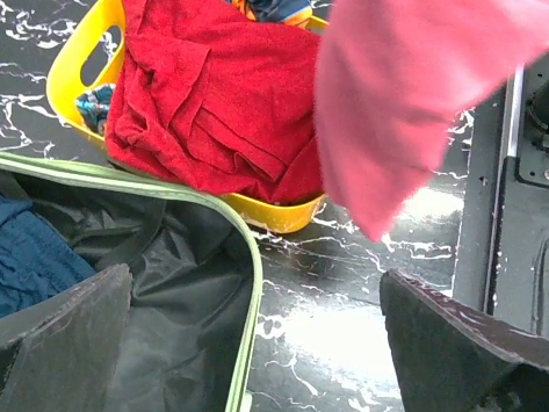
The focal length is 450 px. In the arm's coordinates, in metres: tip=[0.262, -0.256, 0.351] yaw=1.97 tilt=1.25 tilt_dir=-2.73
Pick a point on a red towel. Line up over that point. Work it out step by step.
Red towel: pixel (200, 100)
Spot straight below the gripper: (266, 362)
Gap right in the image: about -0.060 m
Gap up in the image: about 0.222 m
Image right, in the arm's axes = (cos(yaw), sin(yaw)) = (cos(1.97), sin(1.97)) = (-0.389, 0.921)
Image up, in the arm's axes = (-sin(yaw), cos(yaw)) = (-0.921, -0.389)
Move = gap right * image right + gap up * image up = -0.060 * (-0.389, 0.921) + 0.222 * (-0.921, -0.389) = (-0.181, -0.142) m
New position = tip + move = (0.262, -0.256) + (-0.181, -0.142) = (0.081, -0.398) m
Distance to move = sqrt((-0.181)^2 + (-0.142)^2) = 0.230 m
Lined up before the move (within 0.02 m)? 0.230 >= 0.02, so no
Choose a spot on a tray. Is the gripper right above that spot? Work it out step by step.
Tray: pixel (77, 53)
Spot straight below the gripper: (266, 362)
Gap right in the image: about -0.199 m
Gap up in the image: about 0.300 m
Image right, in the arm's axes = (cos(yaw), sin(yaw)) = (cos(1.97), sin(1.97)) = (-0.389, 0.921)
Image up, in the arm's axes = (-sin(yaw), cos(yaw)) = (-0.921, -0.389)
Move = gap right * image right + gap up * image up = -0.199 * (-0.389, 0.921) + 0.300 * (-0.921, -0.389) = (-0.199, -0.300) m
New position = tip + move = (0.262, -0.256) + (-0.199, -0.300) = (0.063, -0.556) m
Distance to move = sqrt((-0.199)^2 + (-0.300)^2) = 0.360 m
Lined up (within 0.02 m)? 0.360 >= 0.02, so no
